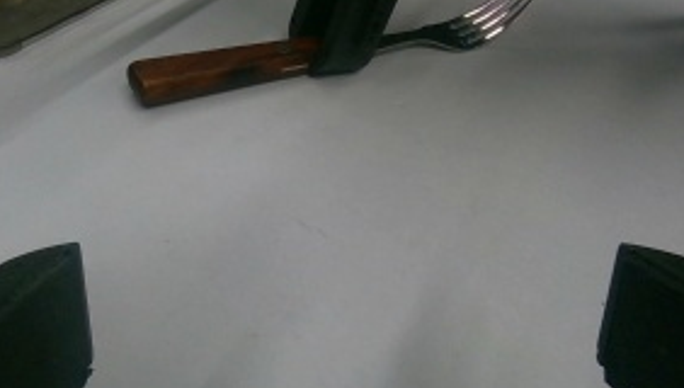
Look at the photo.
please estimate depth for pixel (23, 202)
14.9 cm
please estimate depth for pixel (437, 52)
25.8 cm
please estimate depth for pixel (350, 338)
14.4 cm
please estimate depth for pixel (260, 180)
17.7 cm
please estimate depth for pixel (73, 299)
7.4 cm
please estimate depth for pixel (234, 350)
13.4 cm
